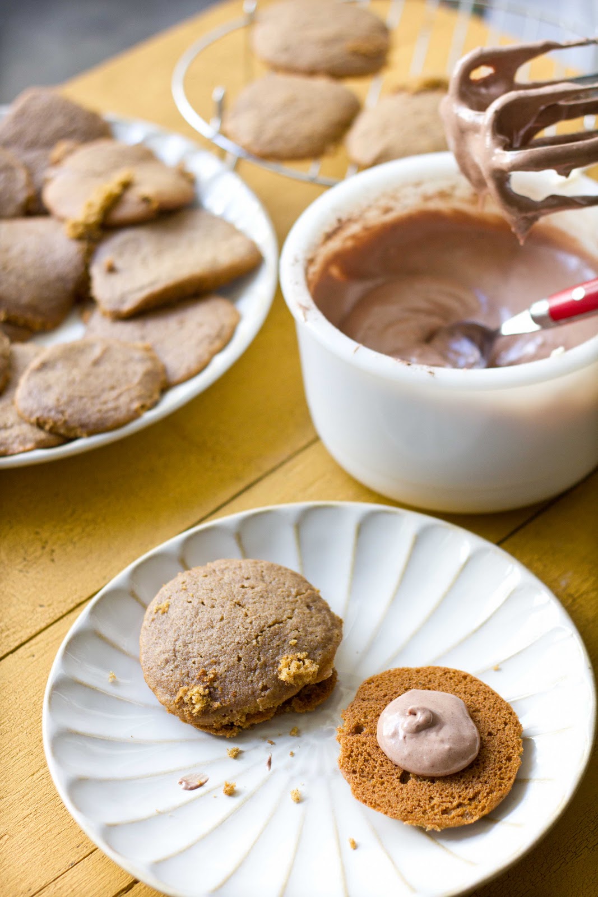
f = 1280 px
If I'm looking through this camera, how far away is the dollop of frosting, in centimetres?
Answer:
41.5 centimetres
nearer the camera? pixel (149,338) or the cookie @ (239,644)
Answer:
the cookie @ (239,644)
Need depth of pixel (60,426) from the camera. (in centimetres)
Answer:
52.4 centimetres
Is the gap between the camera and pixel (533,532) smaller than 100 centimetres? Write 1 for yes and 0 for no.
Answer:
1
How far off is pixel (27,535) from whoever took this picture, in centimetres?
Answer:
53.1 centimetres
